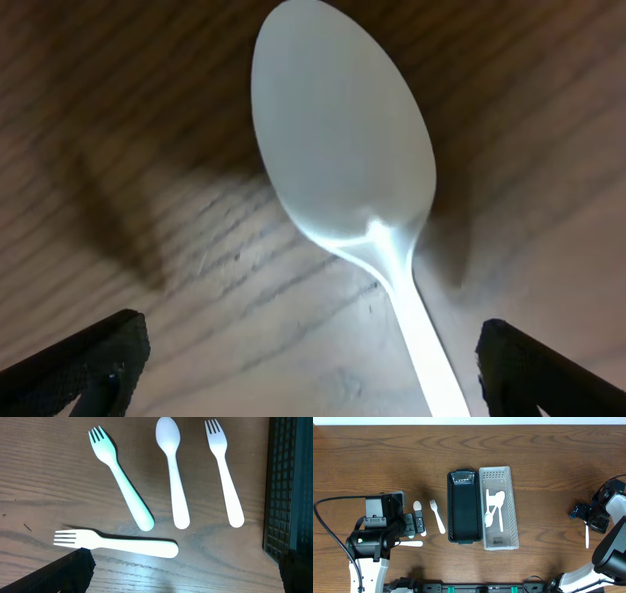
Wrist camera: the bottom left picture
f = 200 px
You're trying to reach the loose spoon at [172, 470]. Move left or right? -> For the loose spoon at [172, 470], it's left.
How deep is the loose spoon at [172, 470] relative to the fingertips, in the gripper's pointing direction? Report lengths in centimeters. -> 19 cm from the fingertips.
